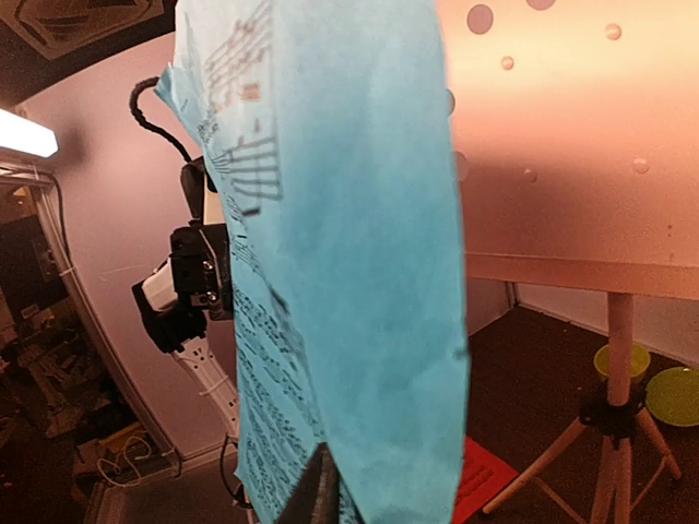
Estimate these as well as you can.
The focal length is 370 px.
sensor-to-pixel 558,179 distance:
0.175m.
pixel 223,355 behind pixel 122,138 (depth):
0.133m.
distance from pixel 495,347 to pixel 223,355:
0.635m.
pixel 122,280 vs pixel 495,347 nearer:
Pixel 122,280.
